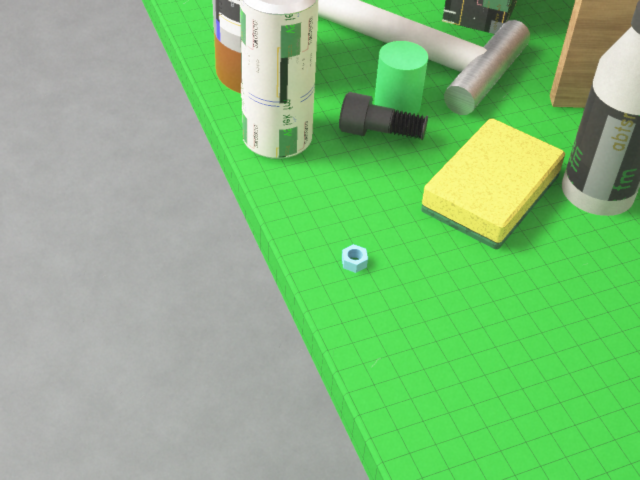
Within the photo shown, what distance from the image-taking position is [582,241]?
680mm

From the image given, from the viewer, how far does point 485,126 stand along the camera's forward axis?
723mm

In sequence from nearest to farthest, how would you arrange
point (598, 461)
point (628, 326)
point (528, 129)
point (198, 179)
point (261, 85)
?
point (598, 461), point (628, 326), point (261, 85), point (528, 129), point (198, 179)

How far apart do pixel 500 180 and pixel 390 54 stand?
0.138 metres

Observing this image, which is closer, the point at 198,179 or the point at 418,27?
the point at 418,27

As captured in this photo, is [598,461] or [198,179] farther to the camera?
[198,179]

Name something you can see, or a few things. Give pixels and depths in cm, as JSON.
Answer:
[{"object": "nut", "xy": [354, 263], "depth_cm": 64.5}, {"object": "cylinder", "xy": [401, 76], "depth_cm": 73.4}]

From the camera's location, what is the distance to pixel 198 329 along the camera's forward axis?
60.17 inches

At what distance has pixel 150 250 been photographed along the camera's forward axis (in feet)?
5.379

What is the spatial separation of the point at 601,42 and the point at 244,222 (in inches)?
40.49

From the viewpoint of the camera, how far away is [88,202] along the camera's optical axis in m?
1.712

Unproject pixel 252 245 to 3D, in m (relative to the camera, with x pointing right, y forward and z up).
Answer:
(-0.116, 1.658, -0.009)

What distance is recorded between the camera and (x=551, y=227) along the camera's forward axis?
2.257ft

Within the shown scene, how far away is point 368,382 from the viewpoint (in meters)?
0.590

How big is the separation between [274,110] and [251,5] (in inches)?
3.26

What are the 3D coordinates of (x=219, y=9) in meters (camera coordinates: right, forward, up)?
(-0.076, 0.735, 0.175)

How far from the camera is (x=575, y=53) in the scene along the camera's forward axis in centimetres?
74.1

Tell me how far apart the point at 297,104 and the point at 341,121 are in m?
0.054
